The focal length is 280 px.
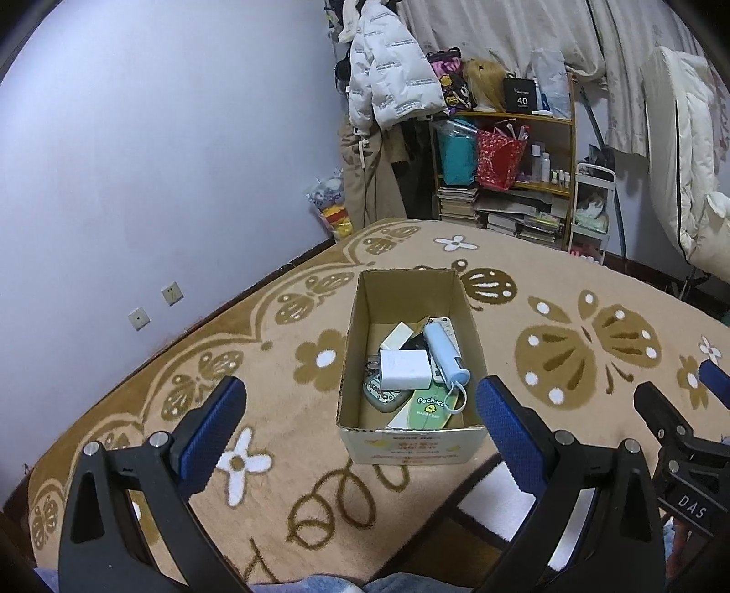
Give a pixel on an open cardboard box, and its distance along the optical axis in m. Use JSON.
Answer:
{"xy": [411, 444], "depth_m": 0.231}

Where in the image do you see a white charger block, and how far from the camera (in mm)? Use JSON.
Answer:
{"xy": [405, 368], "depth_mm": 328}

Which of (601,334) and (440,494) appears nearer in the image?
(440,494)

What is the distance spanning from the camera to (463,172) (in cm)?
111.5

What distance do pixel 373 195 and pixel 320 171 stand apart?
13.35 inches

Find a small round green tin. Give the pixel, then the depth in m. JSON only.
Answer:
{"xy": [383, 396], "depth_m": 0.332}

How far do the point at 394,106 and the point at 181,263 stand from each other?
1.081 metres

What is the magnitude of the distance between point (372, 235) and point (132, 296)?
103.4cm

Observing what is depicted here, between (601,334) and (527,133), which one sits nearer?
(601,334)

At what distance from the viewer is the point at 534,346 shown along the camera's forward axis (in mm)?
372

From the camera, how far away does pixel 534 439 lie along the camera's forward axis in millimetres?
64

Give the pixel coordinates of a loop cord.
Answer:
(445, 354)

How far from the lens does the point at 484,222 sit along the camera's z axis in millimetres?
1283

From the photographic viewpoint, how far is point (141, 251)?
90.4 centimetres

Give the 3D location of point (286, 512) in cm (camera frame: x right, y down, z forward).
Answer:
(-8.4, 24.0, 24.1)

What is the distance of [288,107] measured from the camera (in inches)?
45.29

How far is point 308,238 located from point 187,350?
3.609 ft

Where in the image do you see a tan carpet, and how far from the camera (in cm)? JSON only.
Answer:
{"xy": [570, 282], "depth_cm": 46.4}

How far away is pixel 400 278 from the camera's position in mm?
404

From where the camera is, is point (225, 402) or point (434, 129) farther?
point (434, 129)

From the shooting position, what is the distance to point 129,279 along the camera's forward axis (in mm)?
889

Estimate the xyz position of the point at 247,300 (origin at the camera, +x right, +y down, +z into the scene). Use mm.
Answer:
(-259, 7, 606)
